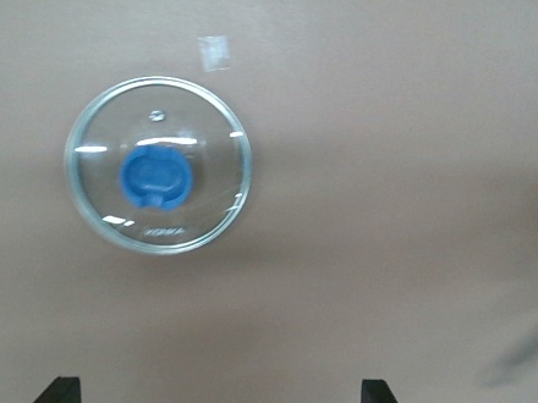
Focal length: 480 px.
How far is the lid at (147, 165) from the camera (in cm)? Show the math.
True size ~ 17.4 cm
Edges: (66, 165), (251, 165)
Size in the image = 251 - 66 = 185 px
Depth = focal length * true size / size in the image = 480 * 17.4 / 185 = 45.1 cm
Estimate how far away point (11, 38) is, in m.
0.407
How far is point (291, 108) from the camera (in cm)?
45.0
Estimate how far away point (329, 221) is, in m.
0.487
